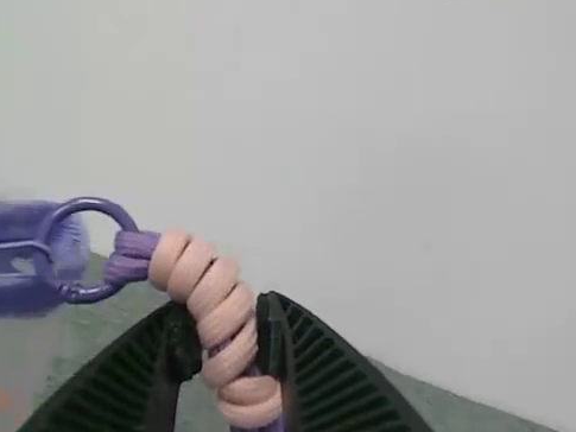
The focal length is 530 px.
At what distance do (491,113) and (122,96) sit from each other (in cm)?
33.0

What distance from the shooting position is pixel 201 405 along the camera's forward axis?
40.4 centimetres

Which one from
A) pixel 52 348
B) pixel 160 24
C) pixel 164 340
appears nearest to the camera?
pixel 164 340

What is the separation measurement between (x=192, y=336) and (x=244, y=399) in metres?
0.018

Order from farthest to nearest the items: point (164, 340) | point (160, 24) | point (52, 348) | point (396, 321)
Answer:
1. point (396, 321)
2. point (160, 24)
3. point (52, 348)
4. point (164, 340)

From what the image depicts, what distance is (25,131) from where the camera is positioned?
504 millimetres

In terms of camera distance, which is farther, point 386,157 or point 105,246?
point 105,246

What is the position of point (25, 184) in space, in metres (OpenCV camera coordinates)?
(-0.258, -0.031, 0.520)

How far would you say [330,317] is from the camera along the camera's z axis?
0.536m

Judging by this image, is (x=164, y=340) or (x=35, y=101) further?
(x=35, y=101)

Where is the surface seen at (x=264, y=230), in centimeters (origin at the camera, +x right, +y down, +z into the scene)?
(-2.3, 1.4, 51.4)

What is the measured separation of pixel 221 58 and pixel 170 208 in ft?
0.492

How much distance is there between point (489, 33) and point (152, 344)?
0.437 meters

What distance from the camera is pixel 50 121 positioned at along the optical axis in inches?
19.63

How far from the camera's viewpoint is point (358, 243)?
511mm

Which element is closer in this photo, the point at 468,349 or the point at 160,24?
the point at 160,24

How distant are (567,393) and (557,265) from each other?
140 millimetres

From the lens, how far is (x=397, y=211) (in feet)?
1.638

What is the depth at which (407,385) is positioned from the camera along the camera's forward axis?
52.1 cm

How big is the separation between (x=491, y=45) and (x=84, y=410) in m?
0.459

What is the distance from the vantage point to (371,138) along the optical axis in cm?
48.1

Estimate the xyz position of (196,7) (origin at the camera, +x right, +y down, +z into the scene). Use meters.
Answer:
(-0.079, -0.180, 0.458)

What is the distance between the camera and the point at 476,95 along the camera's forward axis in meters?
0.470
